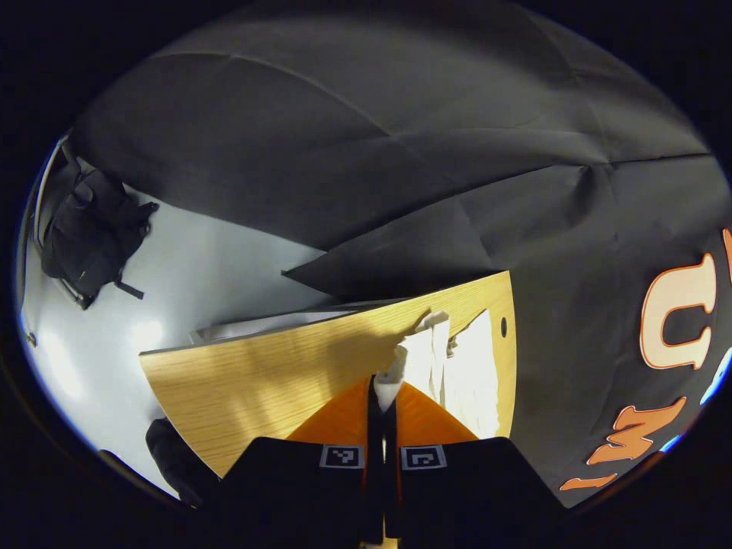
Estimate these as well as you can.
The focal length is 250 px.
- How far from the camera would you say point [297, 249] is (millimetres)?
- 956 millimetres
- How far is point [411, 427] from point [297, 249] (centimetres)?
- 94.1 centimetres
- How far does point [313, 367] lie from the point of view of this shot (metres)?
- 0.167 metres
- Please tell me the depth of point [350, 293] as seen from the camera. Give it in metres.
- 0.929 metres
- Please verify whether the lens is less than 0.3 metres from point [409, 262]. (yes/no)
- No
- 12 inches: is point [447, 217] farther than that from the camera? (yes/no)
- Yes
